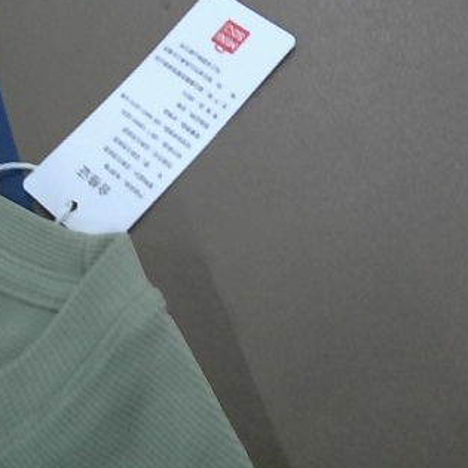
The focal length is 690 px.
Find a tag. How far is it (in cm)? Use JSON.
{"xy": [110, 170], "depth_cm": 23.4}
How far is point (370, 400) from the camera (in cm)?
19.1
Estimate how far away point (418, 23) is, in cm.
23.2
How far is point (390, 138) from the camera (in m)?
0.219
